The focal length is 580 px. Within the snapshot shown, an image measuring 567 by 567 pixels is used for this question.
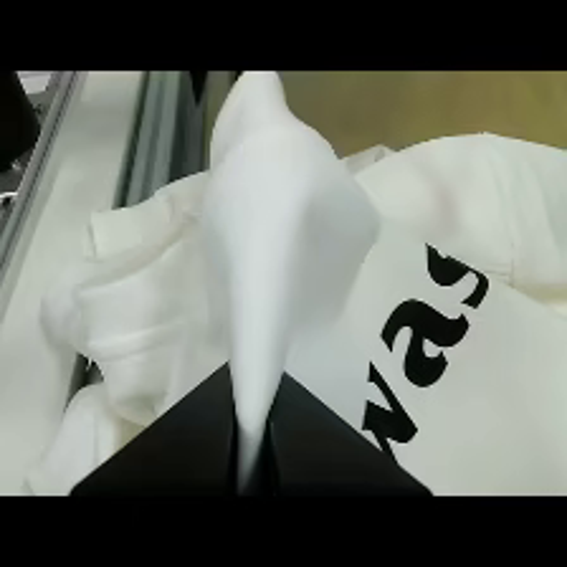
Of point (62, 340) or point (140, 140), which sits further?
point (140, 140)

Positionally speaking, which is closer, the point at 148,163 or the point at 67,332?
the point at 67,332

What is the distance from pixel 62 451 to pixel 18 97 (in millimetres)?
368

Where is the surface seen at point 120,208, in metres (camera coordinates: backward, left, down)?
(-0.503, 0.109, -0.092)

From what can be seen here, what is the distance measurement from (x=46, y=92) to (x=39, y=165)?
138 mm

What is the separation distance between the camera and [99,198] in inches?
20.10

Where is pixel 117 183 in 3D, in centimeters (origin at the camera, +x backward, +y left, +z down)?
(-52.2, 11.5, -11.8)

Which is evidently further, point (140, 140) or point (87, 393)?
point (140, 140)

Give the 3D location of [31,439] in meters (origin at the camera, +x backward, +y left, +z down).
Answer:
(-0.346, 0.127, 0.074)

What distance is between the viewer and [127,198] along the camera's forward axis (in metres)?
0.506

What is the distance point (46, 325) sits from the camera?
1.335ft

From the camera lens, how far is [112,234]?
466 millimetres

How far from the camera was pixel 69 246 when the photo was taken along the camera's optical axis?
0.469 metres

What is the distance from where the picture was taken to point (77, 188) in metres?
0.526

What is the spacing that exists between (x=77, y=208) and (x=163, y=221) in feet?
0.300

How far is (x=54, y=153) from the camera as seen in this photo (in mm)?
572

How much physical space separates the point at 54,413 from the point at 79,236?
0.575 ft

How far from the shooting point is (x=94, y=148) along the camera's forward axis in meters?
0.571

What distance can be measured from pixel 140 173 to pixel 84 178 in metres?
0.053

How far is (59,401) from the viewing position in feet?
1.185

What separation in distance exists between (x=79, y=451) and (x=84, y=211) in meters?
0.252
